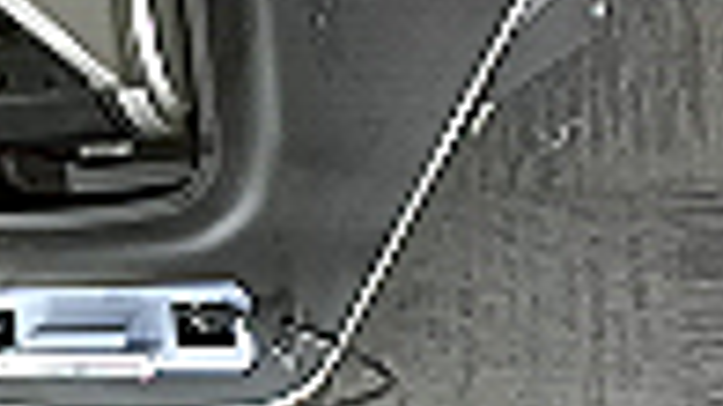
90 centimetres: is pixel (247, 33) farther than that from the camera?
No.
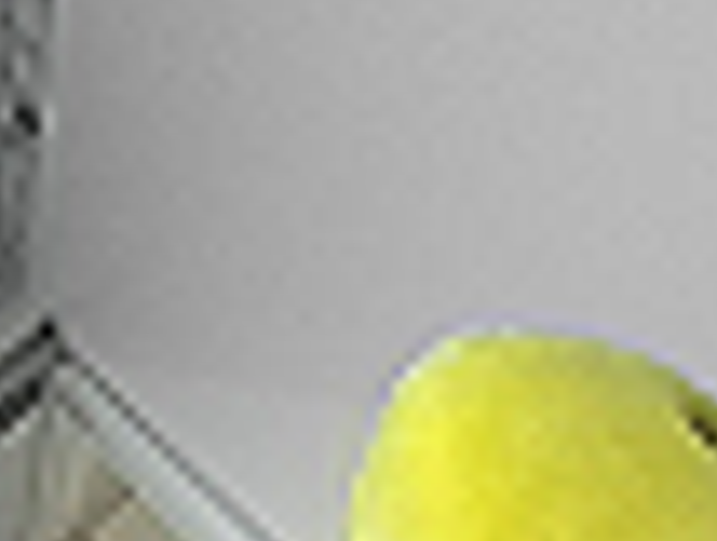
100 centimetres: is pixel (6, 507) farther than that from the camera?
Yes.
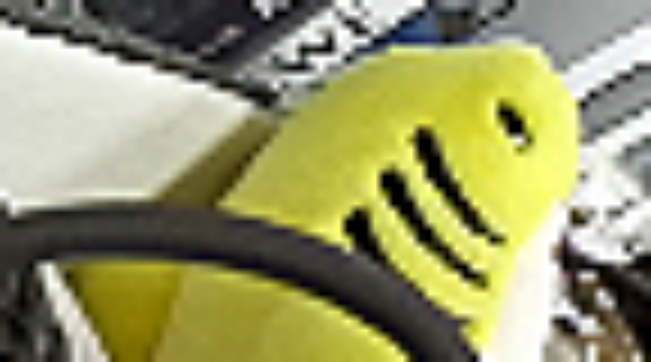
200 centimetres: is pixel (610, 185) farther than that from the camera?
Yes.
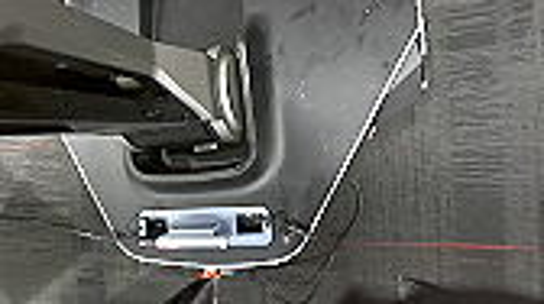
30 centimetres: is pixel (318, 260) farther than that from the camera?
Yes.
